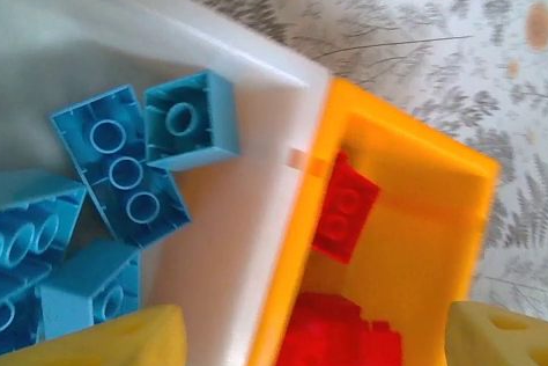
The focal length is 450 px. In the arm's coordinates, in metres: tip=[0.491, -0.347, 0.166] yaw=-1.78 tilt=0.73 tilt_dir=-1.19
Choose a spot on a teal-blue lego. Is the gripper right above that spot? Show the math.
Teal-blue lego: pixel (94, 290)
Spot straight below the gripper: (151, 228)
Gap right in the picture ≈ -0.028 m
Gap up in the picture ≈ -0.013 m
Picture right, in the arm's axes = (cos(yaw), sin(yaw)) = (cos(-1.78), sin(-1.78)) = (-0.208, -0.978)
Picture up, in the arm's axes = (-sin(yaw), cos(yaw)) = (0.978, -0.208)
Move = gap right · picture right + gap up · picture up = -0.028 · (-0.208, -0.978) + (-0.013) · (0.978, -0.208) = (-0.007, 0.030) m
New position = tip + move = (0.491, -0.347) + (-0.007, 0.030) = (0.484, -0.317) m
Distance to move = √((-0.007)² + 0.030²) = 0.031 m
Lined up (within 0.02 m)? 0.031 ≥ 0.02, so no
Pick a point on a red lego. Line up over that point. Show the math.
Red lego: pixel (352, 195)
Spot straight below the gripper: (151, 228)
Gap right in the picture ≈ 0.109 m
Gap up in the picture ≈ 0.002 m
Picture right, in the arm's axes = (cos(yaw), sin(yaw)) = (cos(-1.78), sin(-1.78)) = (-0.208, -0.978)
Picture up, in the arm's axes = (-sin(yaw), cos(yaw)) = (0.978, -0.208)
Move = gap right · picture right + gap up · picture up = 0.109 · (-0.208, -0.978) + 0.002 · (0.978, -0.208) = (-0.021, -0.107) m
New position = tip + move = (0.491, -0.347) + (-0.021, -0.107) = (0.470, -0.454) m
Distance to move = √((-0.021)² + (-0.107)²) = 0.109 m
Lined up to begin with (within 0.02 m)? 0.109 ≥ 0.02, so no
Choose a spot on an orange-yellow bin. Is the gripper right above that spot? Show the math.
Orange-yellow bin: pixel (415, 255)
Spot straight below the gripper: (151, 228)
Gap right in the picture ≈ 0.132 m
Gap up in the picture ≈ -0.030 m
Picture right, in the arm's axes = (cos(yaw), sin(yaw)) = (cos(-1.78), sin(-1.78)) = (-0.208, -0.978)
Picture up, in the arm's axes = (-sin(yaw), cos(yaw)) = (0.978, -0.208)
Move = gap right · picture right + gap up · picture up = 0.132 · (-0.208, -0.978) + (-0.030) · (0.978, -0.208) = (-0.057, -0.123) m
New position = tip + move = (0.491, -0.347) + (-0.057, -0.123) = (0.434, -0.470) m
Distance to move = √((-0.057)² + (-0.123)²) = 0.136 m
Lined up (within 0.02 m)? 0.136 ≥ 0.02, so no
